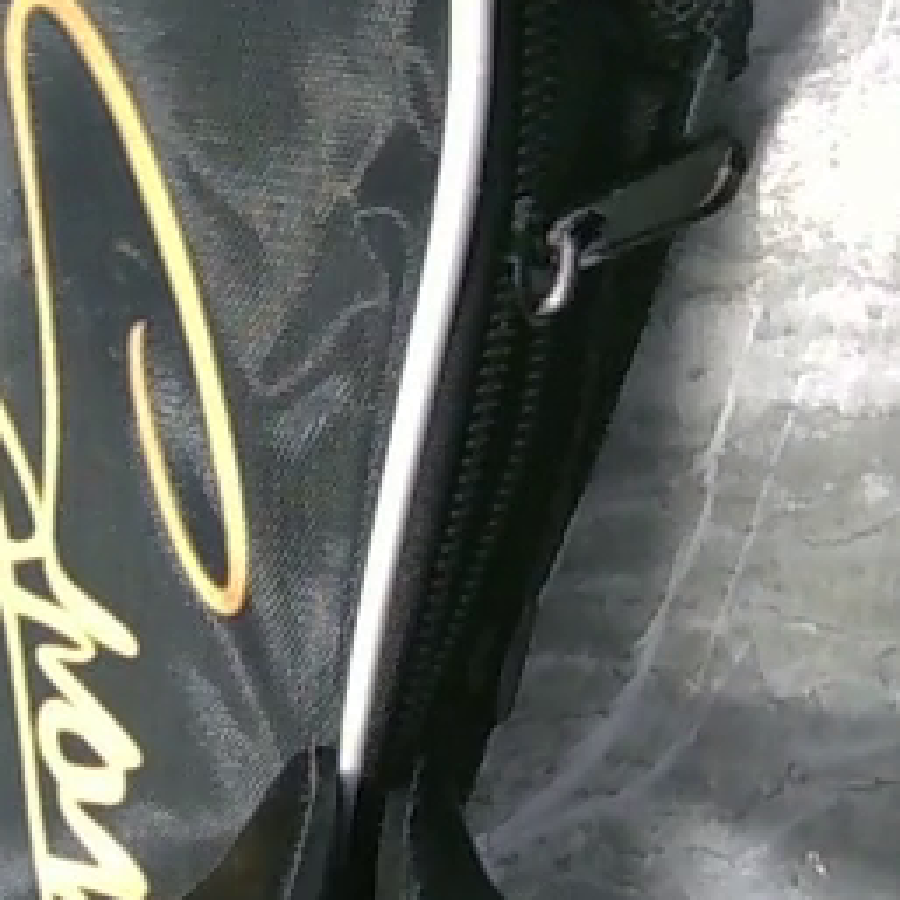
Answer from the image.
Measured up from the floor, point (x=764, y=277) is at 0.0 centimetres.
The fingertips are 2.4 centimetres off the floor.
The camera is 13.8 centimetres above the floor.
